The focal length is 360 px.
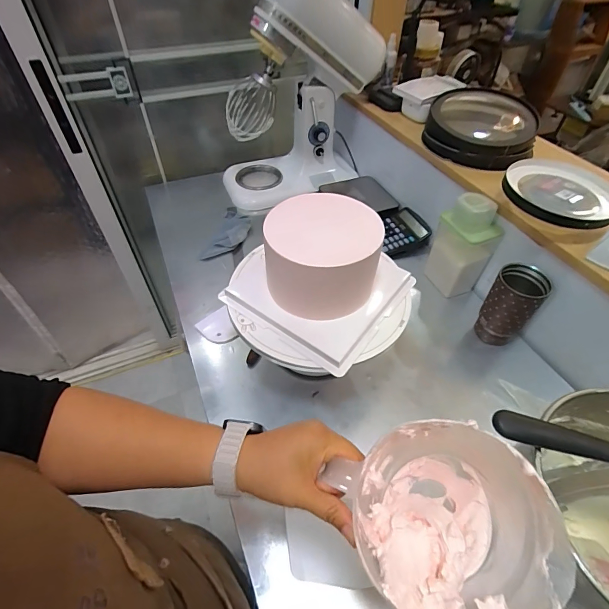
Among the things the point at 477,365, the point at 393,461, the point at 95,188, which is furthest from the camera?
the point at 95,188

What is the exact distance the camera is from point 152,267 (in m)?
1.51

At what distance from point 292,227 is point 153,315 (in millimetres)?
1320

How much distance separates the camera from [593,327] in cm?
58.8

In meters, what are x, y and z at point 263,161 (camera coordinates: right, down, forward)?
(-0.129, -0.442, 1.103)

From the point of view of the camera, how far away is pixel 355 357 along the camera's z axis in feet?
1.63

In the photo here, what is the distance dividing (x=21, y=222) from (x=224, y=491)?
1500 mm

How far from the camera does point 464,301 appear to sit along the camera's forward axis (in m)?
0.78

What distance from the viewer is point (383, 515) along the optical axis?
0.33 m

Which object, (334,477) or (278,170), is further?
(278,170)

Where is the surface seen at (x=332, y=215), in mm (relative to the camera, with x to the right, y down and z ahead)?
(39, -128, 511)

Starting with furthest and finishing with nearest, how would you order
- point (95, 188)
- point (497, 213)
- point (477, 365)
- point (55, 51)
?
1. point (95, 188)
2. point (55, 51)
3. point (477, 365)
4. point (497, 213)

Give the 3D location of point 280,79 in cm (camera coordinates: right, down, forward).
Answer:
(-7.1, -65.4, 102.9)

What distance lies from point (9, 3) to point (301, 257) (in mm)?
1002

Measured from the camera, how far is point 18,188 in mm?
1265

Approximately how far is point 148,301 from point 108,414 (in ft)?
4.28

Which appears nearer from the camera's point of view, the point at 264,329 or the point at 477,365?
the point at 264,329

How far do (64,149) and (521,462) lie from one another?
1281 mm

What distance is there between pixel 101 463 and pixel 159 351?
140.8cm

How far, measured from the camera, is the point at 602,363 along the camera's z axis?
0.60 meters

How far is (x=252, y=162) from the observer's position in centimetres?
110.8

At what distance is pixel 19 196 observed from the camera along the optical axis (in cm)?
128.2

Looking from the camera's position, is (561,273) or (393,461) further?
(561,273)
